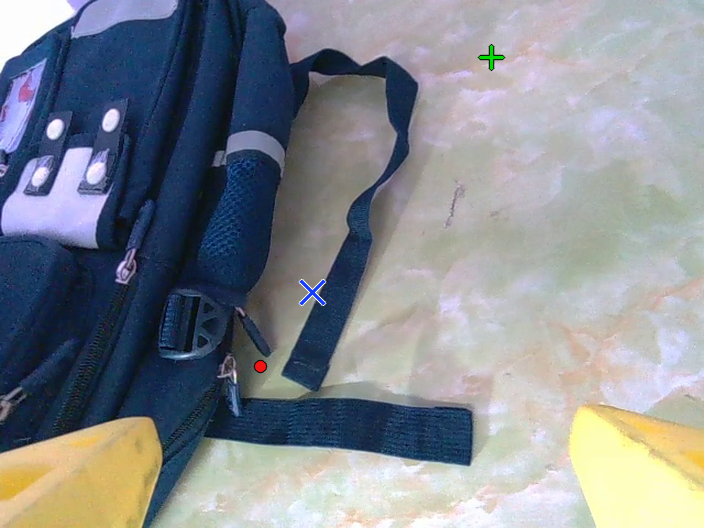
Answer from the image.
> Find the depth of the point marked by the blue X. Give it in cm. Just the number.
25.5
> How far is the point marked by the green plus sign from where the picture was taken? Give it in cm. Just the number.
25.2
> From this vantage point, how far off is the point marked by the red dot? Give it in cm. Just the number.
25.5
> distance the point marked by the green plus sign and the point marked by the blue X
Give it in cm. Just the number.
17.5
